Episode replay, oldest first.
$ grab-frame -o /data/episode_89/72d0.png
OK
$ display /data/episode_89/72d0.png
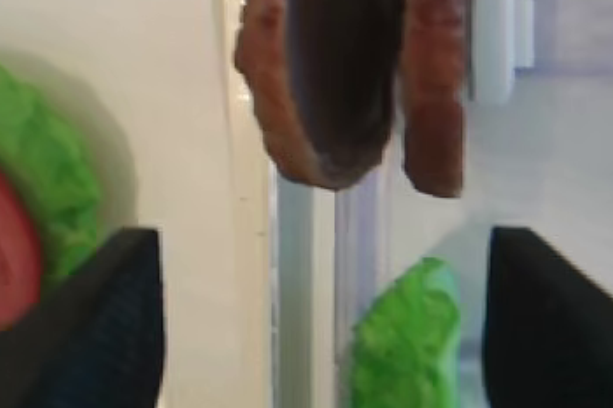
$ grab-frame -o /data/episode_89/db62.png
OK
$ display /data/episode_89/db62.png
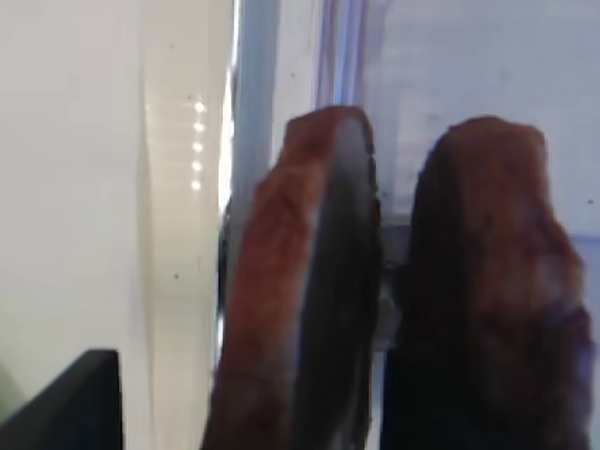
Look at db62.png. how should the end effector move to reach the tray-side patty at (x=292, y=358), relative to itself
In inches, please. Right 0.2 inches / up 0.7 inches / back 0.7 inches
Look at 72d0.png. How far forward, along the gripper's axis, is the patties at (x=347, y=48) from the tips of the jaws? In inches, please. Around 4.6 inches
